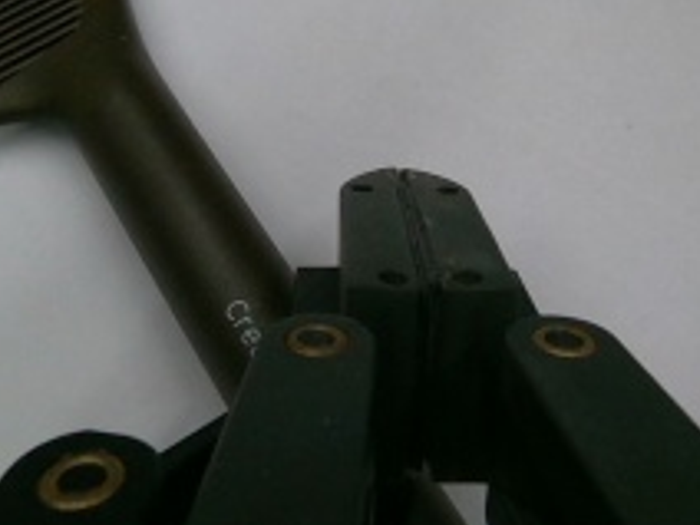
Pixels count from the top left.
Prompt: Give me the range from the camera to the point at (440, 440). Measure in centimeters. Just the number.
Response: 8.1

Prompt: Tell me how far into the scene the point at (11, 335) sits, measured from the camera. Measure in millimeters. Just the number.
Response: 116

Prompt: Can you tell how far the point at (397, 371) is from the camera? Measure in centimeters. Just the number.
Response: 8.0

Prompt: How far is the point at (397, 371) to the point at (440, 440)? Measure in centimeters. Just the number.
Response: 0.9

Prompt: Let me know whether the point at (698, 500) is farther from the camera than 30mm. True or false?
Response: true

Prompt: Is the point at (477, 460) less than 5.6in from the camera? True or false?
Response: true

